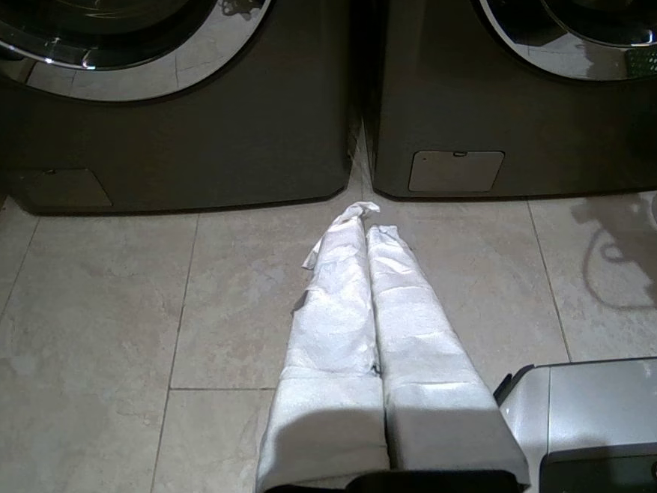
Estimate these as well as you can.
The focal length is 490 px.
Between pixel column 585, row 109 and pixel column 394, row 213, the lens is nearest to pixel column 585, row 109.
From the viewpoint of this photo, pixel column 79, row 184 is 0.917 metres away.
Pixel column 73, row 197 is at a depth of 0.952 metres.
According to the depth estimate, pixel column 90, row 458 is 0.750 metres from the camera.
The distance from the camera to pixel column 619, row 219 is 0.978 metres.
